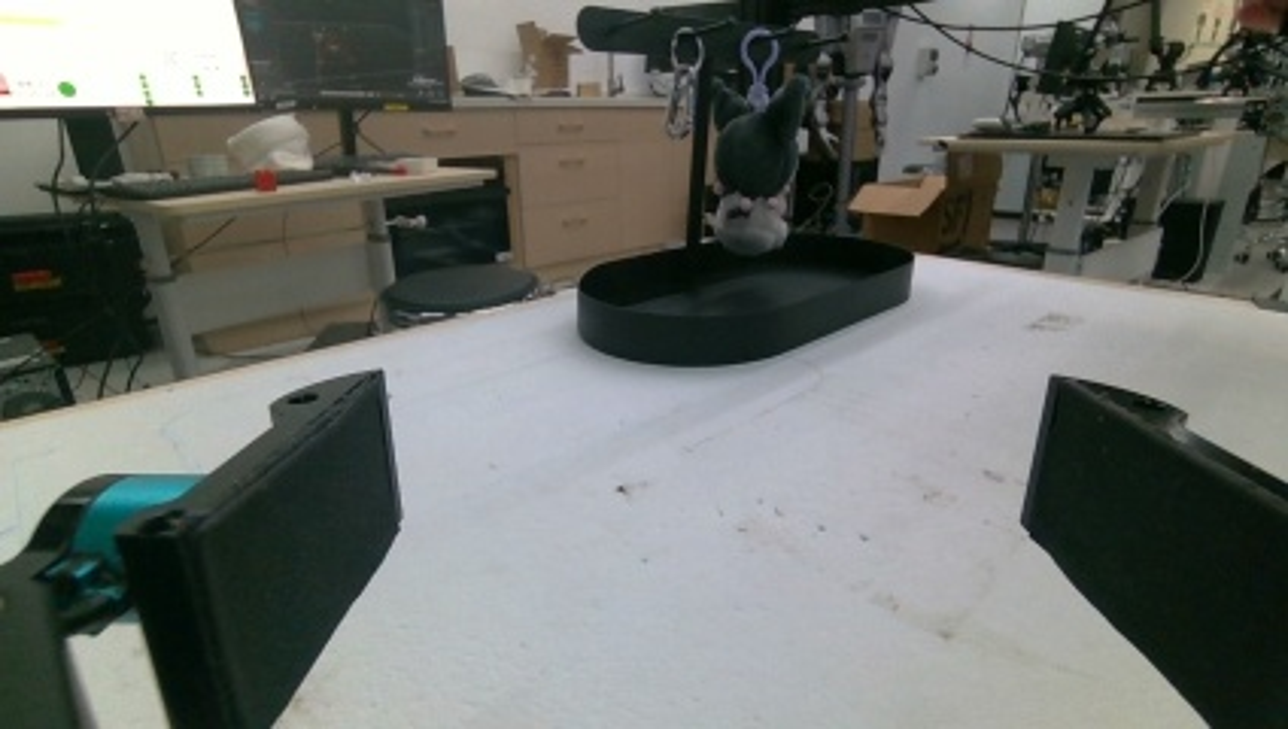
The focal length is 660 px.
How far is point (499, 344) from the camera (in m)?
0.414
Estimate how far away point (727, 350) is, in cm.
37.2
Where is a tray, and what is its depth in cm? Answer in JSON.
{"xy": [703, 320], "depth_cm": 36.4}
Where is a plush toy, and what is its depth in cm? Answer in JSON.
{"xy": [757, 156], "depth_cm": 47.7}
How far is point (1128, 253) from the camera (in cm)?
221.8
